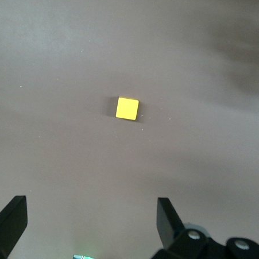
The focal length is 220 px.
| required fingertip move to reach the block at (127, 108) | Right 6 centimetres; up 5 centimetres; forward 41 centimetres. |
